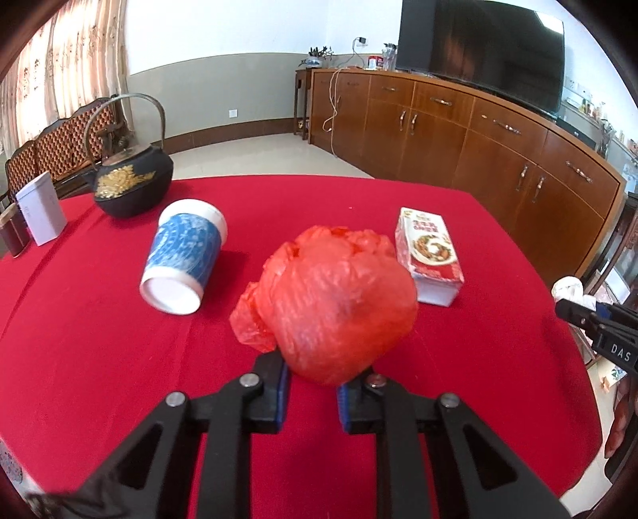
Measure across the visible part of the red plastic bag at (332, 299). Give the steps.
Real span ≈ 5.7 cm
Endpoints: (280, 349), (391, 244)
Span in pixels = √((391 - 280)² + (349 - 244)²) = 153 px
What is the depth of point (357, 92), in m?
1.31
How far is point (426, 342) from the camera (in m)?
0.18
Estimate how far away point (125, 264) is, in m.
0.23
